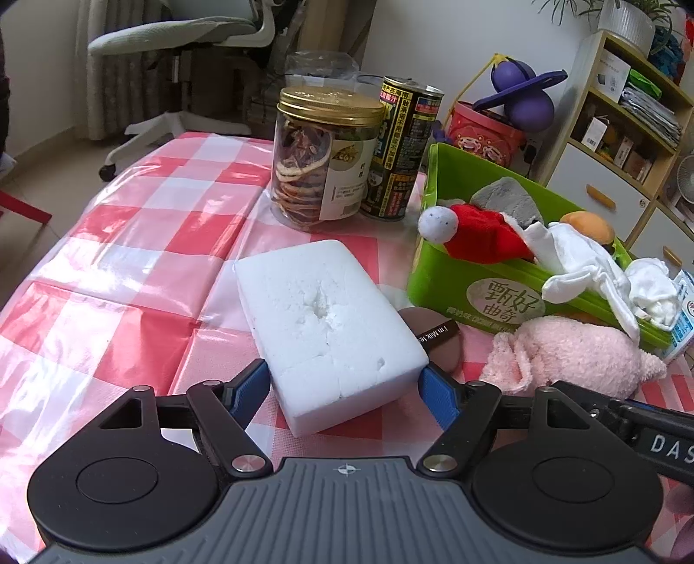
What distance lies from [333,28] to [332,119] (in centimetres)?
119.8

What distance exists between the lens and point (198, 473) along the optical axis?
0.175ft

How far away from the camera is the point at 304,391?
0.124 m

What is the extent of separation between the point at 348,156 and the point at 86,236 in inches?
9.19

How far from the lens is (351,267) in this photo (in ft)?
0.566

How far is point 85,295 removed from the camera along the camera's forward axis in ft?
0.570

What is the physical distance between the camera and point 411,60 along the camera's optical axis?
3.307 feet

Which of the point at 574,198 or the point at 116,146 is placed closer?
the point at 574,198

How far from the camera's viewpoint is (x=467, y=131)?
896mm

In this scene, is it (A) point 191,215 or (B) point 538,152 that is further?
(B) point 538,152

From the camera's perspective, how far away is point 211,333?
0.179 m

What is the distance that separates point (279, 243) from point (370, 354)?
0.468 feet

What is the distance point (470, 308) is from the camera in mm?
211

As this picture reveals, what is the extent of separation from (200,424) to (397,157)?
250 millimetres

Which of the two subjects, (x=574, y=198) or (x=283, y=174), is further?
(x=574, y=198)

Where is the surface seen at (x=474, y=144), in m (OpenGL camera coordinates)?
(0.412, 0.479, -0.905)

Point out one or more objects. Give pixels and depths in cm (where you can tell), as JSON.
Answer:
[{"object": "clear jar", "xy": [321, 160]}, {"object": "pale office chair", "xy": [181, 30]}, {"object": "dark printed can", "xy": [401, 152], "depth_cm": 25.3}]

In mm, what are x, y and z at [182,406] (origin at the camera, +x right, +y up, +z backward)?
(-50, -35, -87)
